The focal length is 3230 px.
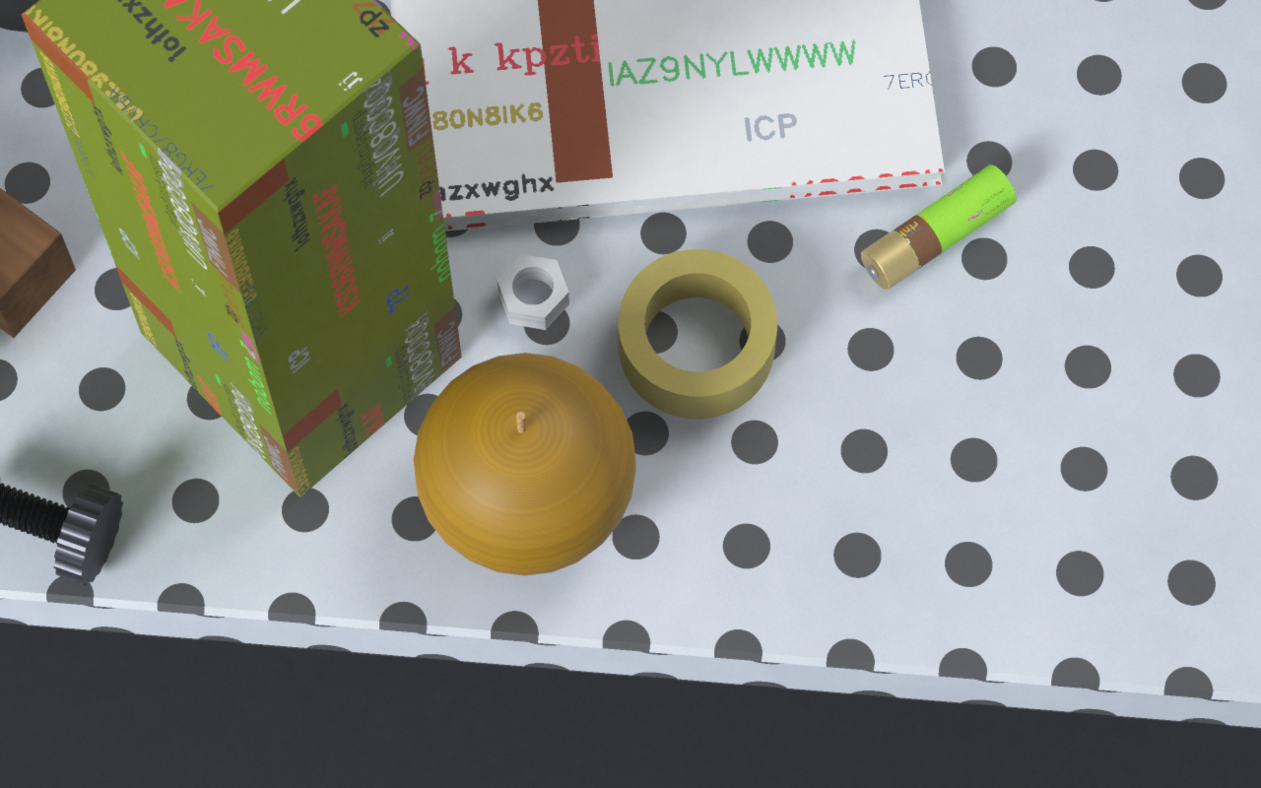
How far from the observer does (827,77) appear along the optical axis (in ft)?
3.305

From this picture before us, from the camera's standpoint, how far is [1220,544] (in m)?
0.964

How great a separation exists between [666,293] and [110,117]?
9.25 inches

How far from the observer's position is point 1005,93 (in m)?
1.017

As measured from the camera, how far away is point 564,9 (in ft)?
3.333

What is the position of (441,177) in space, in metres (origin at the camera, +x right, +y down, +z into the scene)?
(-0.058, -0.067, 0.995)

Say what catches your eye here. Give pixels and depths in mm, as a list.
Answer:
- battery (938, 227): 985 mm

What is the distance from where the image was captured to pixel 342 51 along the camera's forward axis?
0.789m

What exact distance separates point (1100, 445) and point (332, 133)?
29.4 cm

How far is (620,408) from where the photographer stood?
0.939 metres

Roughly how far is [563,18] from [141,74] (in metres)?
0.252

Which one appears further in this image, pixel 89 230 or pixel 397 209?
pixel 89 230

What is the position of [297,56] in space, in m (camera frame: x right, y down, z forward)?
(-0.081, -0.082, 0.788)

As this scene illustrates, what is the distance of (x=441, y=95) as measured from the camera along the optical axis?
1005 millimetres

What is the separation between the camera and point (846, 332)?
3.241 feet

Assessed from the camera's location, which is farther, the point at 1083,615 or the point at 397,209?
the point at 1083,615

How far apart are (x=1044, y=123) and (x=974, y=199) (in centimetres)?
4.3

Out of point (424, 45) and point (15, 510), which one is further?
point (424, 45)
